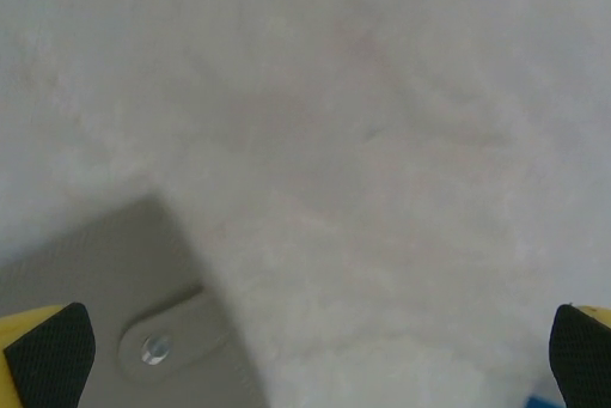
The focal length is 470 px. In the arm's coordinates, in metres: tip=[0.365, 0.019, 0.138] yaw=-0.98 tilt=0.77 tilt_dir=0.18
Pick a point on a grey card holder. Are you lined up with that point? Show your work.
Grey card holder: at (173, 373)
Where the gripper would land if lowered straight down: (220, 299)
Gap right in the picture ≈ -0.018 m
Gap up in the picture ≈ -0.029 m
Picture right, in the arm's axes = (cos(yaw), sin(yaw)) = (cos(-0.98), sin(-0.98)) = (0.557, -0.830)
Picture up, in the arm's axes = (-sin(yaw), cos(yaw)) = (0.830, 0.557)
Move = gap right * picture right + gap up * picture up = -0.018 * (0.557, -0.830) + (-0.029) * (0.830, 0.557) = (-0.034, -0.001) m
Goal = tip + move = (0.365, 0.019) + (-0.034, -0.001) = (0.331, 0.018) m
Length of the move = sqrt((-0.034)^2 + (-0.001)^2) = 0.034 m
Lined up (within 0.02 m)? 0.034 >= 0.02, so no
